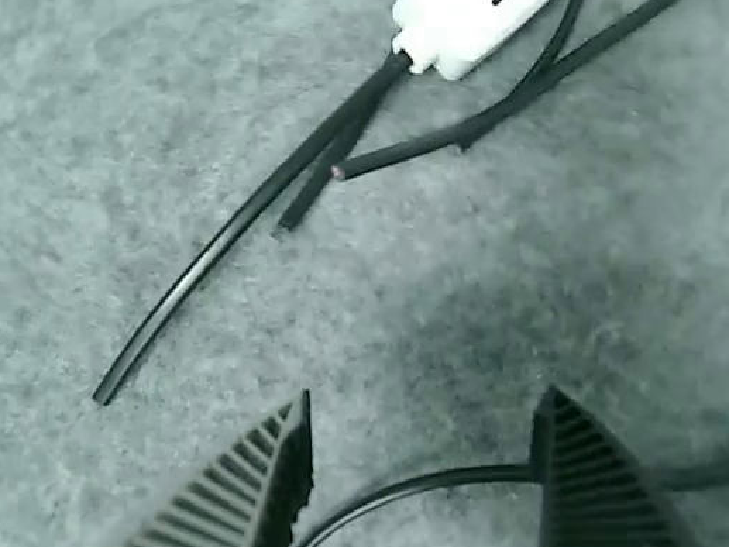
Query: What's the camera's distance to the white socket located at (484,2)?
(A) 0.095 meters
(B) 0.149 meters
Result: (B) 0.149 meters
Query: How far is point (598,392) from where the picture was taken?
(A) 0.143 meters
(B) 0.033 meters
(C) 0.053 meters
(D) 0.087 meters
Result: (A) 0.143 meters
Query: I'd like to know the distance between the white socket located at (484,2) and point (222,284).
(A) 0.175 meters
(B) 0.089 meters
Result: (B) 0.089 meters
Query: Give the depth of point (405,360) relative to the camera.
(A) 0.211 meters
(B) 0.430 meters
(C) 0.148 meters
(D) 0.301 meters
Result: (C) 0.148 meters
